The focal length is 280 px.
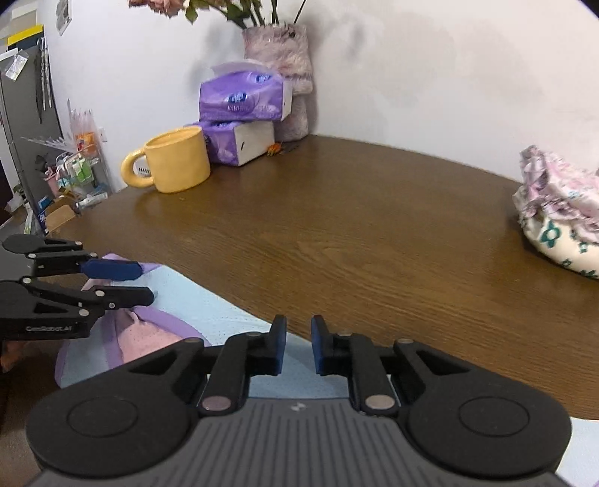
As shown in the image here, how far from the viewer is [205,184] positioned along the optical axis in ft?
1.31

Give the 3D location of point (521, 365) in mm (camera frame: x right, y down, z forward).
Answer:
(148, 74, 134)

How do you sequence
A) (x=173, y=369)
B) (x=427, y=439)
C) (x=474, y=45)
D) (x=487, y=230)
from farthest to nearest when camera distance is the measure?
1. (x=474, y=45)
2. (x=487, y=230)
3. (x=173, y=369)
4. (x=427, y=439)

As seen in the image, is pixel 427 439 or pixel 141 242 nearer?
pixel 427 439

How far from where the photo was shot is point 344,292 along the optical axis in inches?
8.09

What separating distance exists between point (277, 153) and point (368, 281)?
0.37 metres

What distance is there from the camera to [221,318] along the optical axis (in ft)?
0.62

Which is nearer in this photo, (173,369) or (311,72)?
(173,369)

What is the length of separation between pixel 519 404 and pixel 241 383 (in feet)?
0.23

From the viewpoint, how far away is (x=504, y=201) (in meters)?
0.32

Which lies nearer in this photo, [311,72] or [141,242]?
[141,242]

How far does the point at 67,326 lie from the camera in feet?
0.47

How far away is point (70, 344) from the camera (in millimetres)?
162

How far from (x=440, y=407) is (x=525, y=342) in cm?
16.5

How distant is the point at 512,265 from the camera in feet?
0.71

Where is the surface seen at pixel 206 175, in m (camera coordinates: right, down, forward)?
(-0.152, -0.126, 0.415)

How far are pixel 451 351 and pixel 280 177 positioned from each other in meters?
0.32

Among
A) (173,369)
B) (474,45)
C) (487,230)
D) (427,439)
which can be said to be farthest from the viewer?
(474,45)

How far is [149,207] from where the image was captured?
35.0 centimetres

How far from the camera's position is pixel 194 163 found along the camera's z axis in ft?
1.27

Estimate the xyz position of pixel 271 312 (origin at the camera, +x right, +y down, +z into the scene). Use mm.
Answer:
(-22, 40, 193)

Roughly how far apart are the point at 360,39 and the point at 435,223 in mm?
463

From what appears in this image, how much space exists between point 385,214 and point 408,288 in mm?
116
